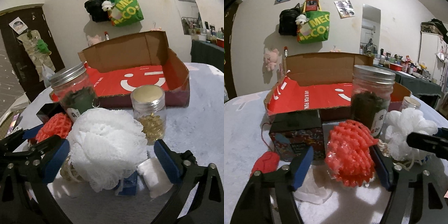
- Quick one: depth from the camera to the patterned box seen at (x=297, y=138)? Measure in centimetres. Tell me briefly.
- Roughly 11.8 cm.
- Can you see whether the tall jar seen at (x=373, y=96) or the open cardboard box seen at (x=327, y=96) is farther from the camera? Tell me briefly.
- The open cardboard box is further.
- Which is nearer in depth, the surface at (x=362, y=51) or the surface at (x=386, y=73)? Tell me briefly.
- The surface at (x=386, y=73), it seems.
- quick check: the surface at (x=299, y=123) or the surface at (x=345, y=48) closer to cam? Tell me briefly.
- That's the surface at (x=299, y=123).
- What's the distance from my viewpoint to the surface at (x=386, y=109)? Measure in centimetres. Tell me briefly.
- The surface at (x=386, y=109) sits about 13.2 cm away.
